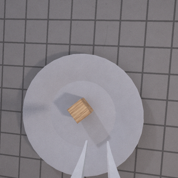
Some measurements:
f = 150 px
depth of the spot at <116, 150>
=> 24.7 centimetres
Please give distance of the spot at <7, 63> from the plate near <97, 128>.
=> 20.9 centimetres
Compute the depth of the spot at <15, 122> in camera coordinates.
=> 29.4 centimetres
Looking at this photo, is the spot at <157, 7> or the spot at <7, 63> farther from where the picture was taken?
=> the spot at <7, 63>
